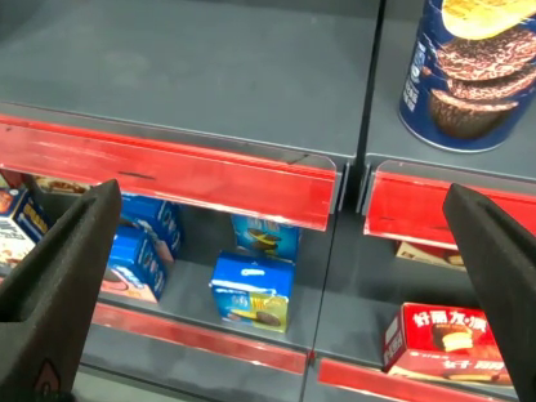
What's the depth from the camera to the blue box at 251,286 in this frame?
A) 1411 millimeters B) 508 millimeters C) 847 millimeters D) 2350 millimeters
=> B)
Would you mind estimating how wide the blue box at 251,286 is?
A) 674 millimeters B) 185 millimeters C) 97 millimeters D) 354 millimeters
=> C)
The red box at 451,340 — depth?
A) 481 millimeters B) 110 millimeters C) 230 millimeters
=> A)
